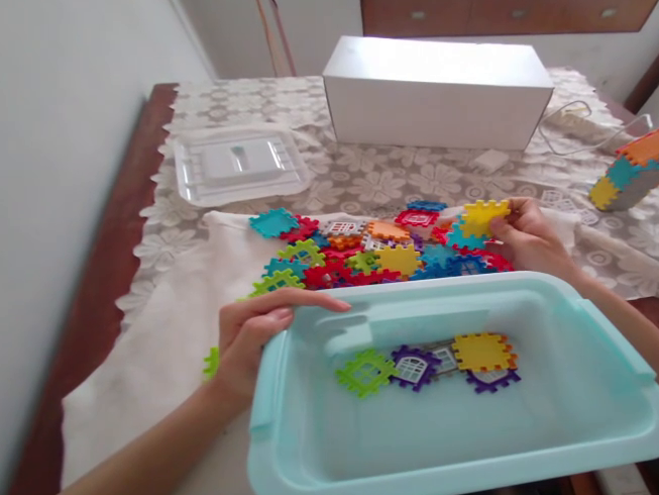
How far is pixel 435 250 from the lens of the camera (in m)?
0.403

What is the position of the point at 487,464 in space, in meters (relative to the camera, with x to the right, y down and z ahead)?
(0.078, 0.146, 0.129)

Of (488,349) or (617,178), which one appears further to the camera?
(617,178)

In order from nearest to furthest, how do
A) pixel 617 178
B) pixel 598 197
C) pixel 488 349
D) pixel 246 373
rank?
pixel 246 373
pixel 488 349
pixel 617 178
pixel 598 197

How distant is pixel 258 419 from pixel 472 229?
286mm

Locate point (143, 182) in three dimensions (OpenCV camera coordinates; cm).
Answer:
(-26.9, -12.3, 60.6)

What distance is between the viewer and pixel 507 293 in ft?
0.842

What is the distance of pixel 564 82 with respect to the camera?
760 millimetres

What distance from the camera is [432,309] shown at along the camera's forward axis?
27.3 cm

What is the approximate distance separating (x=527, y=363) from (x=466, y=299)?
111mm

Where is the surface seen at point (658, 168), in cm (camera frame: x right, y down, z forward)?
(41.7, -14.0, 34.3)

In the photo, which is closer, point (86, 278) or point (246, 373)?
point (246, 373)

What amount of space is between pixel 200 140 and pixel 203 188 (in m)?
0.165

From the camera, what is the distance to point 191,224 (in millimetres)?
518

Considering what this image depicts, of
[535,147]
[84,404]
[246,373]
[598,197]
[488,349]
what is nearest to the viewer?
[246,373]

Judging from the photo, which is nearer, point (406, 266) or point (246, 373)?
point (246, 373)

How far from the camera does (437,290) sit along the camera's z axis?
0.260 metres

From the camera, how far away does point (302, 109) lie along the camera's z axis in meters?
0.736

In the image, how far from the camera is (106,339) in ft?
1.328

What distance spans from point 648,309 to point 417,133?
0.517 m

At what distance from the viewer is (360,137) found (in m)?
0.630

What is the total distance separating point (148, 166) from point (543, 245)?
619 mm

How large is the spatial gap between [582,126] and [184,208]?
733mm
